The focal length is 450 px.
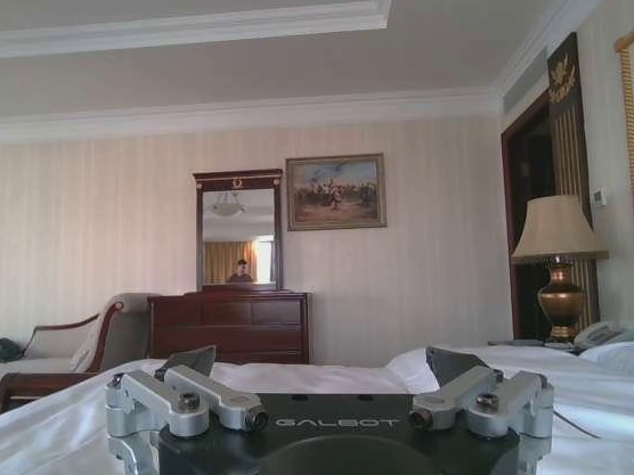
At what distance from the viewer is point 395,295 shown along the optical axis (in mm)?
3549

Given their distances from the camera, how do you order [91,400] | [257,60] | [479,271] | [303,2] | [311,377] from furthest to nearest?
[479,271], [257,60], [303,2], [311,377], [91,400]

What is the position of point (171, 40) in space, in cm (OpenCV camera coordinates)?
(-92.6, -125.8, 284.7)

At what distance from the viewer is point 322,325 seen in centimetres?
354.6

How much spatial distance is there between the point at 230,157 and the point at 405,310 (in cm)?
190.5

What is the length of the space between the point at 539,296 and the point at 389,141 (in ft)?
6.169

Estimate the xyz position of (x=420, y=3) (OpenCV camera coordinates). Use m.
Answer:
(0.591, -1.341, 2.617)

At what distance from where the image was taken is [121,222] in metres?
3.737

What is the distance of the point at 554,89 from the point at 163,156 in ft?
9.611

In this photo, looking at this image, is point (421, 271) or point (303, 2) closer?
point (303, 2)

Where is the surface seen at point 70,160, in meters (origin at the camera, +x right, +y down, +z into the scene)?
(-2.153, -0.677, 3.830)

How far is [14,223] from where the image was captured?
3.778m

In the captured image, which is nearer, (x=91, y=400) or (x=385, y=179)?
(x=91, y=400)

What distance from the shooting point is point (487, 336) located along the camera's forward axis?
3461 mm

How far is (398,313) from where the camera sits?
3.529 m

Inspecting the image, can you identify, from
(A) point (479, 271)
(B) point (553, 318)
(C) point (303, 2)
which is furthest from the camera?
(A) point (479, 271)

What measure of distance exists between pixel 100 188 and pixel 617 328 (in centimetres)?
373.6

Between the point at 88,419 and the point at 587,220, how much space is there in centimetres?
250.6

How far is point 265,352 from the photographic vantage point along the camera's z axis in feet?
10.120

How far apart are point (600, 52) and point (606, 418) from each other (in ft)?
7.460

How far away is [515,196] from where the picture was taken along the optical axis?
135.93 inches

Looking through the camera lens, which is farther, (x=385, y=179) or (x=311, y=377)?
(x=385, y=179)

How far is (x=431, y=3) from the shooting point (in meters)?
2.623
